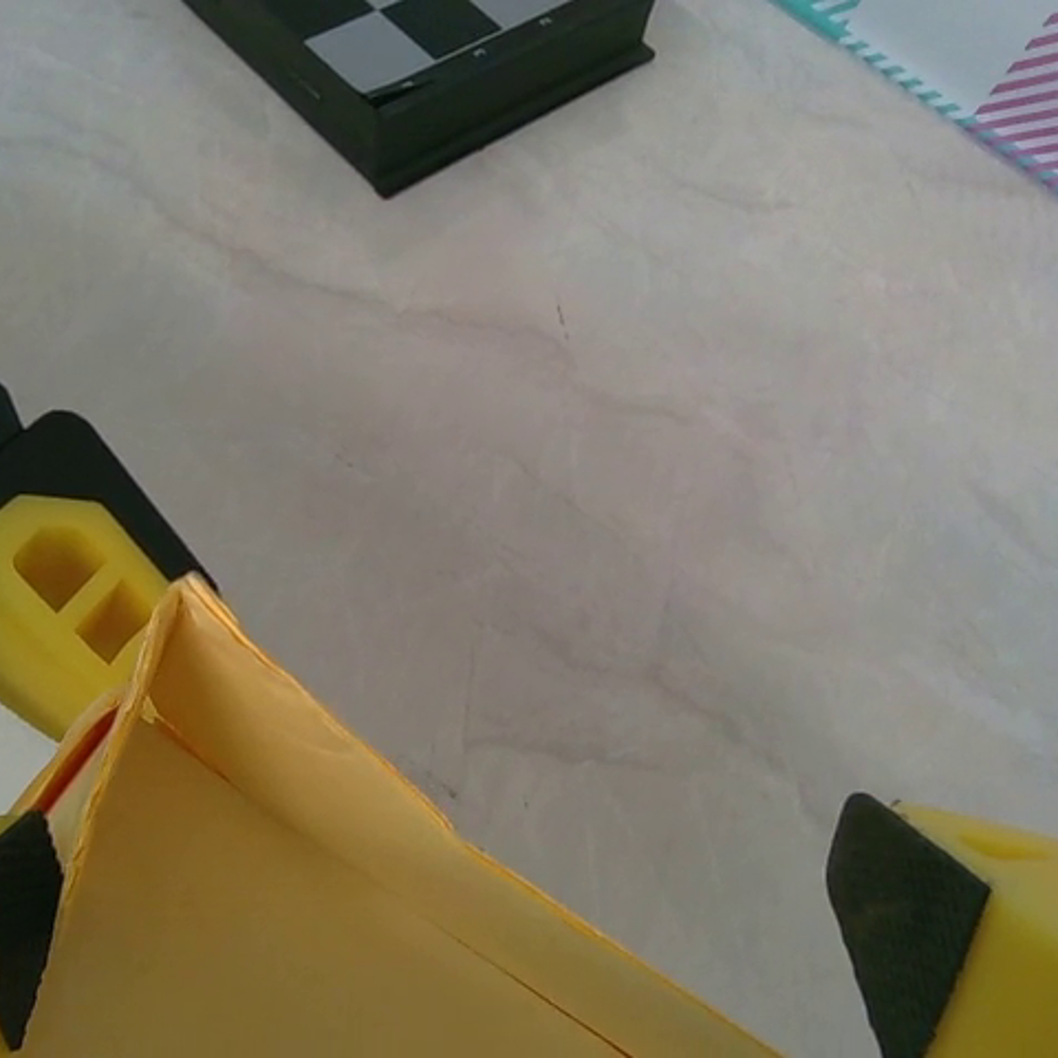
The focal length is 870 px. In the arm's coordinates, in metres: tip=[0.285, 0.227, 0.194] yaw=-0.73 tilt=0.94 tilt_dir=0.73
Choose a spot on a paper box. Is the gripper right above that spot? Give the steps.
Paper box: at (314, 926)
Going straight down, the gripper lands at: (434, 868)
Offset right in the image ≈ -0.013 m
Offset up in the image ≈ -0.006 m
Image right, in the arm's axes = (cos(yaw), sin(yaw)) = (cos(-0.73), sin(-0.73)) = (0.745, -0.667)
Image up, in the arm's axes = (-sin(yaw), cos(yaw)) = (0.667, 0.745)
Move = offset right × image right + offset up × image up = -0.013 × (0.745, -0.667) + (-0.006) × (0.667, 0.745) = (-0.014, 0.004) m
Goal = tip + move = (0.285, 0.227) + (-0.014, 0.004) = (0.271, 0.231) m
Length of the move = √((-0.014)² + 0.004²) = 0.015 m
Lined up (within 0.02 m)? 0.015 < 0.02, so yes
